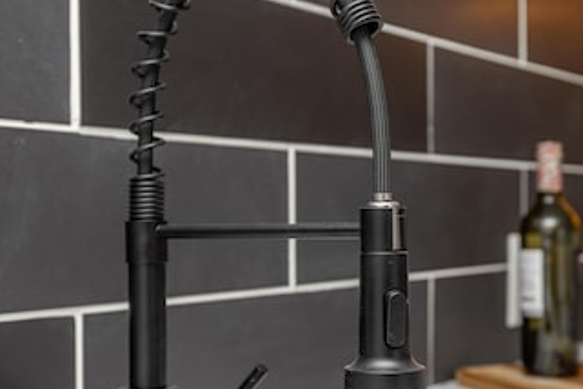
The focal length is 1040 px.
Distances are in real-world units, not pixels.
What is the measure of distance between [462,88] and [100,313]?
2.28ft

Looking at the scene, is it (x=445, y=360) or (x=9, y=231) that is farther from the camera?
(x=445, y=360)

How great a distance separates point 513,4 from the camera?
5.00 ft

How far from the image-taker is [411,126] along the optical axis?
1292mm

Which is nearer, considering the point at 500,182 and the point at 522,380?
the point at 522,380

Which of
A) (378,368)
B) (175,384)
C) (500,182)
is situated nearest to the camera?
(378,368)

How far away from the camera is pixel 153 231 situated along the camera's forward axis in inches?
28.5

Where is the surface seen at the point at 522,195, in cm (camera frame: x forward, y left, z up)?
(153, -34, 0)

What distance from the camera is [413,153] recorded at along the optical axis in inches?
50.9

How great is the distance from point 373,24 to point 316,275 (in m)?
0.48

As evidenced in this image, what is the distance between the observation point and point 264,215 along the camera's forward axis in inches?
41.4

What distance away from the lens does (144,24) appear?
0.92 m

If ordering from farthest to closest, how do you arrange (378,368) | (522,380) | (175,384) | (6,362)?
(522,380)
(175,384)
(6,362)
(378,368)

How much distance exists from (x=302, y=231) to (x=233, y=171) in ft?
1.05

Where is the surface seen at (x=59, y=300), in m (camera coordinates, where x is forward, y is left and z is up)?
(0.83, 0.18, -0.08)

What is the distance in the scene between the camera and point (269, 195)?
1.06 meters

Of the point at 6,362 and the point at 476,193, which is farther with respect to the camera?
the point at 476,193

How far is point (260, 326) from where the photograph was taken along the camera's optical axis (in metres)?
1.04

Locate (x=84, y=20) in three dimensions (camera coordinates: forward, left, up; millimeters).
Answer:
(862, 169, 141)

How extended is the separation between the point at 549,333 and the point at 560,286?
0.06 meters

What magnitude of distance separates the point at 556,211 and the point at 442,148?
17 centimetres

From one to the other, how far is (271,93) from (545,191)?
0.44 metres

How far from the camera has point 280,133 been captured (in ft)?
3.53
